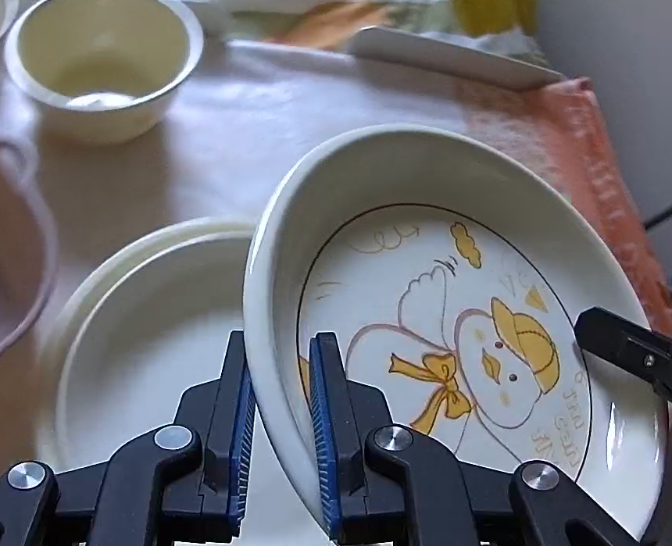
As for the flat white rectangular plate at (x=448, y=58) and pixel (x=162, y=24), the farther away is the flat white rectangular plate at (x=448, y=58).
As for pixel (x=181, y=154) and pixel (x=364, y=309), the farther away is pixel (x=181, y=154).
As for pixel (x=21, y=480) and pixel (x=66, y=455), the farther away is pixel (x=66, y=455).
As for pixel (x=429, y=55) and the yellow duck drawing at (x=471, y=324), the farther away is pixel (x=429, y=55).
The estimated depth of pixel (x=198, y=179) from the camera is 28 centimetres.
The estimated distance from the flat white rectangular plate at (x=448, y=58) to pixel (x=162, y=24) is 26 centimetres.
